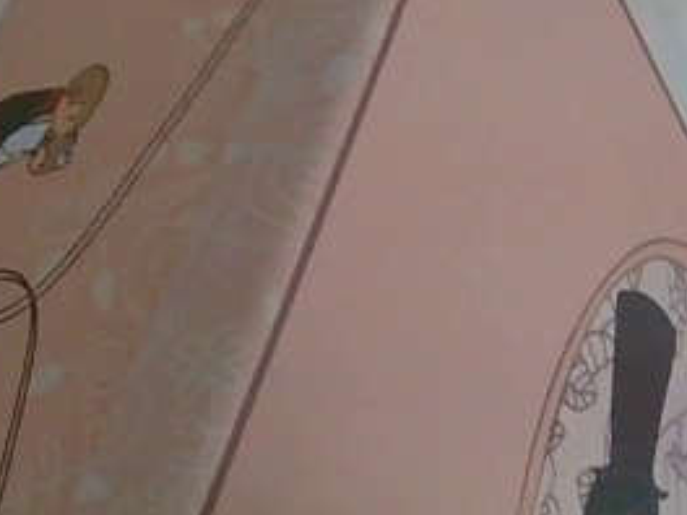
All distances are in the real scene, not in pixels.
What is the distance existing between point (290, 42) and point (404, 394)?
0.043 metres

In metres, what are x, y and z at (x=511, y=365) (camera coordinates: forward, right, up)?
(0.141, 0.022, -0.014)

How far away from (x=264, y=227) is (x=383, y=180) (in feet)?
0.055

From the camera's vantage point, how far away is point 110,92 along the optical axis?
141 mm

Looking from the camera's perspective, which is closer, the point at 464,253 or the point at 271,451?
the point at 271,451

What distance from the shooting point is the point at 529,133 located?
0.144 metres

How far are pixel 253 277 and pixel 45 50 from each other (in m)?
0.075

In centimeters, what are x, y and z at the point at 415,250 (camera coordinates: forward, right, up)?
(12.1, 0.8, 0.1)

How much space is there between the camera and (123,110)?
13.7cm

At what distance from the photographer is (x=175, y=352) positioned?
0.104 meters

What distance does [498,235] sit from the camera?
13.7 centimetres

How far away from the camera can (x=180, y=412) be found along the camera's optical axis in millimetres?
98

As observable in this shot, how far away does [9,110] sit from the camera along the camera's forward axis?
154mm

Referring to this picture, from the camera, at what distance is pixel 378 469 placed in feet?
0.380

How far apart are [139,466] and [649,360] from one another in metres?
0.111

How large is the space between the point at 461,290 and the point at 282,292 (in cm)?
3.4

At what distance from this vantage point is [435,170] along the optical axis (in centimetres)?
12.5

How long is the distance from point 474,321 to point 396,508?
0.027 m

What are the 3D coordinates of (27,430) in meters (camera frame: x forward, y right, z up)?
(0.111, -0.035, -0.019)
